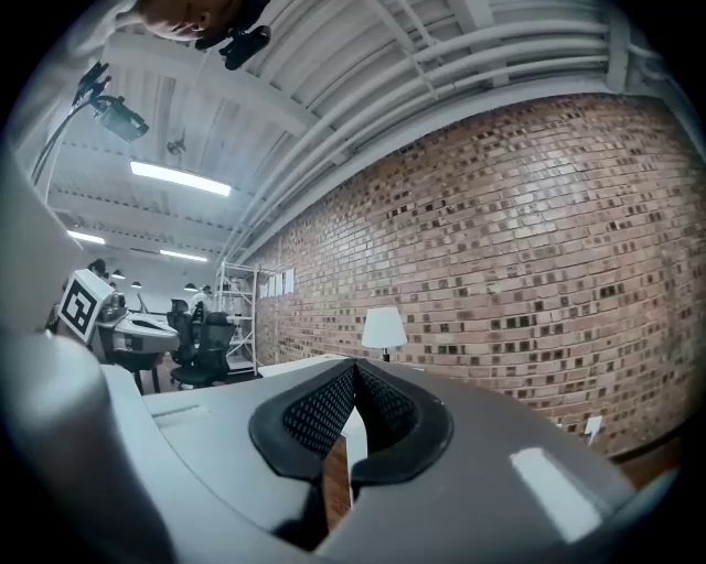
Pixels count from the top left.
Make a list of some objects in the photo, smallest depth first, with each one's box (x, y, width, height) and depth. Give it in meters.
1. white table lamp: [362, 306, 45, 56]; 0.713 m
2. white paper sheet: [285, 269, 10, 25]; 1.941 m
3. white metal shelf: [215, 262, 45, 108]; 2.723 m

